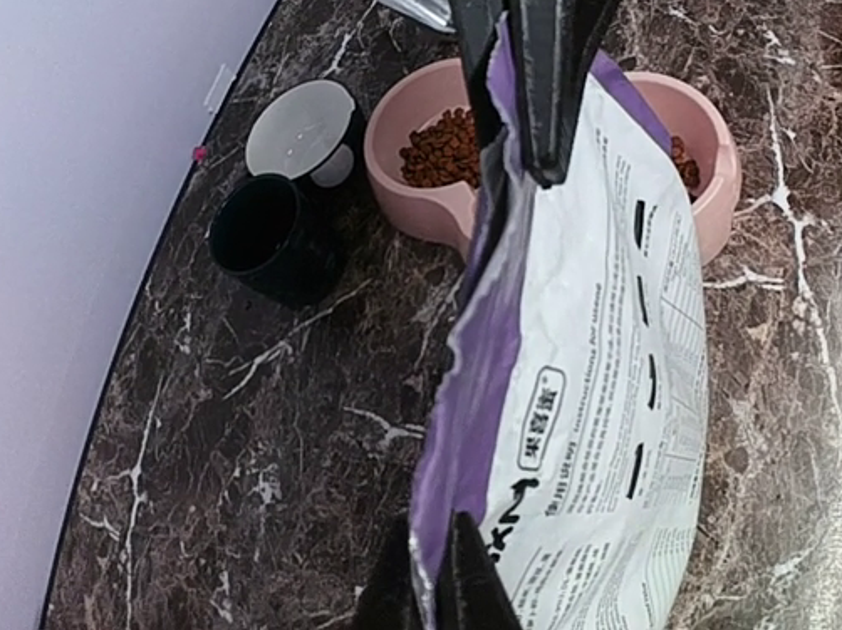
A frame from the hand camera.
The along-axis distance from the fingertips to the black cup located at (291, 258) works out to 314mm.
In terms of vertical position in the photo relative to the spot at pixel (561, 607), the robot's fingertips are further up.
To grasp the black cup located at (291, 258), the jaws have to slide left.
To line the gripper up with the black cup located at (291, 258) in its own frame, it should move 101mm left and 102mm down.
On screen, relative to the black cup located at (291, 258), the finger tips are lower.
